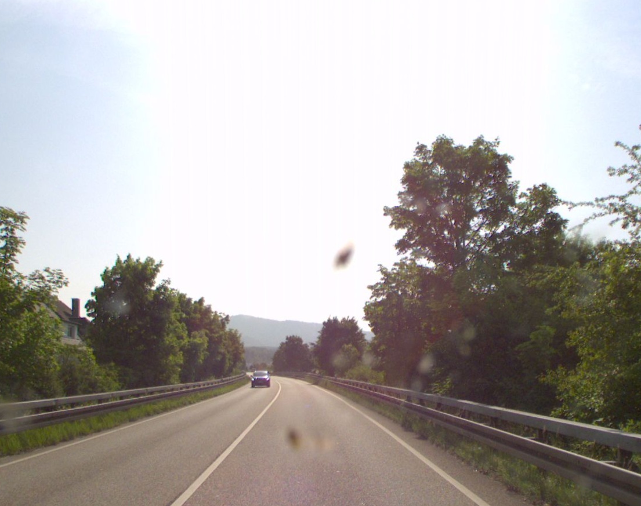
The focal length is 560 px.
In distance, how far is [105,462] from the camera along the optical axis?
32.4 feet

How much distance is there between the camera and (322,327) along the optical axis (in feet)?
224

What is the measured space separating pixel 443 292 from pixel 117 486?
14.5 meters

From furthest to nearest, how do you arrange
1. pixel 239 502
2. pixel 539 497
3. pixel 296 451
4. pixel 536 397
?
pixel 536 397, pixel 296 451, pixel 239 502, pixel 539 497

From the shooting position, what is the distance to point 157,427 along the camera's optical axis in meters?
16.4

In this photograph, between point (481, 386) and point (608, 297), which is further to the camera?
point (481, 386)

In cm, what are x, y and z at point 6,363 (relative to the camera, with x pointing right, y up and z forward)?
(-833, -287, 1440)

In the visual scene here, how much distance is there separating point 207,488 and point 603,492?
4965 mm

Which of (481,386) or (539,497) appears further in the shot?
(481,386)

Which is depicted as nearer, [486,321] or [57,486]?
[57,486]

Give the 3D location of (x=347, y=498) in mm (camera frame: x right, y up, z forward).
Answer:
(341, -3032, 6655)

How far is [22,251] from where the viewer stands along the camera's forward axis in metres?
13.4

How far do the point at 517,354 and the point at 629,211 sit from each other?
5642 millimetres

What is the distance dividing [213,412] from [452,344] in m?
11.7

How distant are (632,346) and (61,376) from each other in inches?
676

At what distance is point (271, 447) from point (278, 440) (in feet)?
4.39

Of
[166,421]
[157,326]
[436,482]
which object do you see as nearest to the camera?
[436,482]

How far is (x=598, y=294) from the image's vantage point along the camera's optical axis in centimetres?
763

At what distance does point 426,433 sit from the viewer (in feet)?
41.5

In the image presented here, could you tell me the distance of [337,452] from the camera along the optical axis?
1058 cm

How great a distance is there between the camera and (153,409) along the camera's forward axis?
66.1 feet

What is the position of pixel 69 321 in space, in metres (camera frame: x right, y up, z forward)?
(-23.27, -6.31, 51.28)

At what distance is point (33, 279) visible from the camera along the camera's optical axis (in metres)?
13.4
